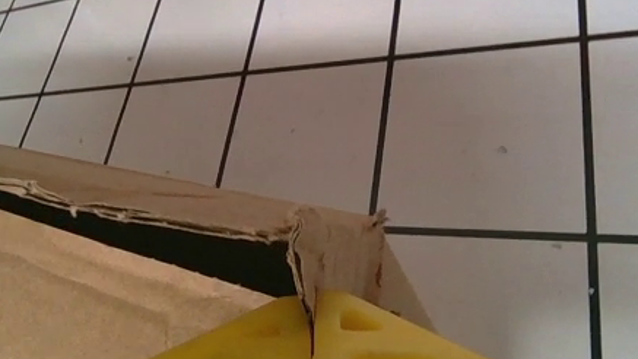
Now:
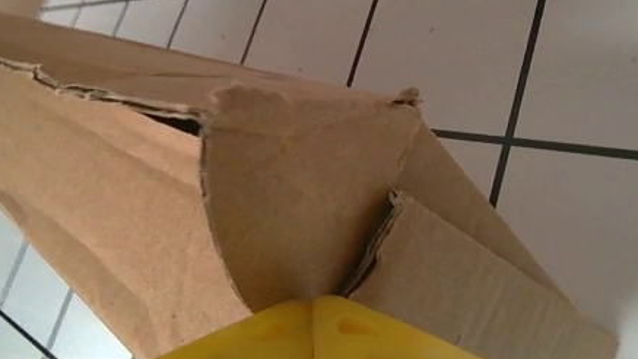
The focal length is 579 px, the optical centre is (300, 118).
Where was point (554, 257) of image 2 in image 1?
hidden
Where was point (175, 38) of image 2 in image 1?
[26, 143]
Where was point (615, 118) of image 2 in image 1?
[456, 203]
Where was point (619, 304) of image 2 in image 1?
out of view
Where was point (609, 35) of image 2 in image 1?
[443, 132]
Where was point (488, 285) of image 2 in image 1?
out of view
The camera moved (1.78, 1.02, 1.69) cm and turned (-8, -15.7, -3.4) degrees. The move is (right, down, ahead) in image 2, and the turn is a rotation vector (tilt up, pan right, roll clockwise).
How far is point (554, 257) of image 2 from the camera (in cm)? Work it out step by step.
Same point in image 1: hidden, so can't triangulate
Estimated depth ~ 22.6 cm
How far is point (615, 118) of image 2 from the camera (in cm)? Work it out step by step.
Same point in image 1: (456, 203)
Lens distortion: small
With the camera's turn undone = (456, 203) rotated by (8, 15.7, 3.4) degrees = (638, 142)
Shift in y = 142 - 118 = 24 px
Pixels from centre = 142 - 118 = 24 px
Depth = (focal length * move down - pixels from centre * move ahead) / shift = (579 * 1.02 - 24 * 1.69) / 24 = (590.58 - 40.56) / 24 = 550.02 / 24 = 22.9 cm
